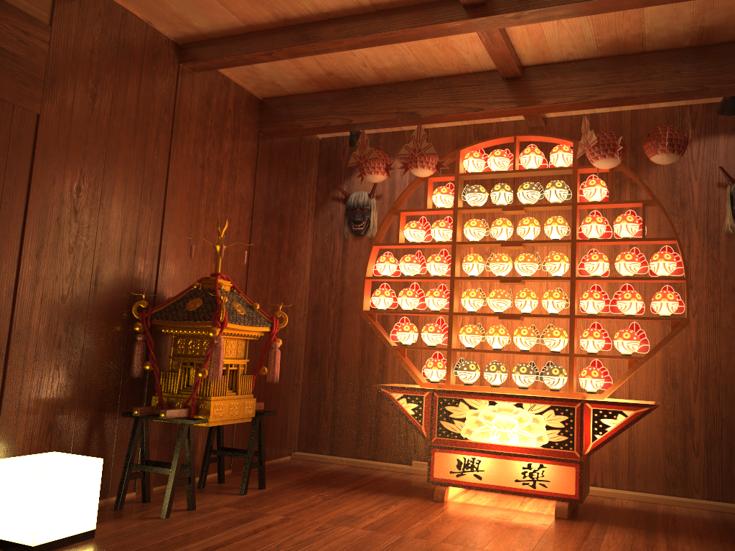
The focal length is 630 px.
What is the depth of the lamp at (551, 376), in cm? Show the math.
Edge pixels: (543, 367), (564, 384)
Actual size ≈ 16.2 cm
Size in pixels = √((564 - 543)² + (384 - 367)²) = 27 px
Depth = focal length × actual size / size in pixels = 630 × 16.2 / 27 = 378.0 cm
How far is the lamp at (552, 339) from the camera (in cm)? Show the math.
Edge pixels: (543, 329), (565, 346)
Actual size ≈ 16.0 cm
Size in pixels = √((565 - 543)² + (346 - 329)²) = 28 px
Depth = focal length × actual size / size in pixels = 630 × 16.0 / 28 = 360.0 cm
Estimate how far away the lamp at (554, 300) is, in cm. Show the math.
Edge pixels: (543, 307), (566, 294)
Actual size ≈ 15.7 cm
Size in pixels = √((566 - 543)² + (307 - 294)²) = 26 px
Depth = focal length × actual size / size in pixels = 630 × 15.7 / 26 = 380.4 cm
